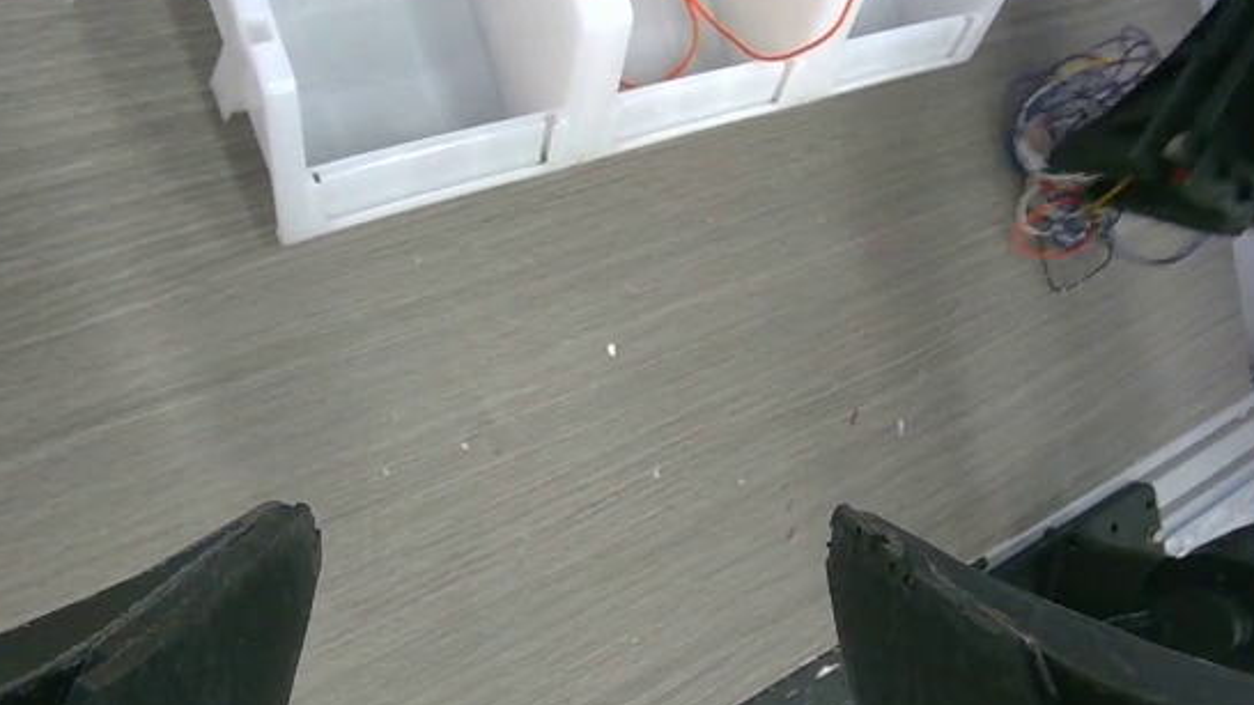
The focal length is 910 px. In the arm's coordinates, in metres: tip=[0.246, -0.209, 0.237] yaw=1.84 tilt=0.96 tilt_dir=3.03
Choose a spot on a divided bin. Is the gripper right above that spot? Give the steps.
Divided bin: at (437, 28)
Going straight down, the gripper lands at: (302, 454)
Error right in the image ≈ 0.051 m
Error up in the image ≈ 0.170 m
Image right, in the arm's axes = (cos(yaw), sin(yaw)) = (cos(1.84), sin(1.84)) = (-0.266, 0.964)
Image up, in the arm's axes = (-sin(yaw), cos(yaw)) = (-0.964, -0.266)
Move = error right · image right + error up · image up = 0.051 · (-0.266, 0.964) + 0.170 · (-0.964, -0.266) = (-0.177, 0.004) m
Target = tip + move = (0.246, -0.209) + (-0.177, 0.004) = (0.069, -0.205) m
Length of the move = √((-0.177)² + 0.004²) = 0.177 m
Lined up (within 0.02 m)? 0.177 ≥ 0.02, so no
